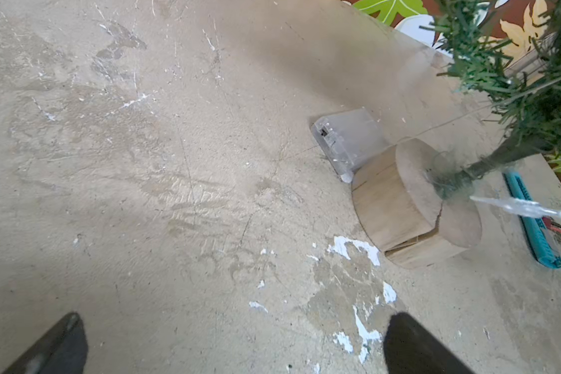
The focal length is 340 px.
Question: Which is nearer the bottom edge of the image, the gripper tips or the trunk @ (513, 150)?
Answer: The gripper tips

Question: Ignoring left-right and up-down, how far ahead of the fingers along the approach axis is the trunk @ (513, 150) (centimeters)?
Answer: 13.5 cm

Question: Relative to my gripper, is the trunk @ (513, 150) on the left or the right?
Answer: Right

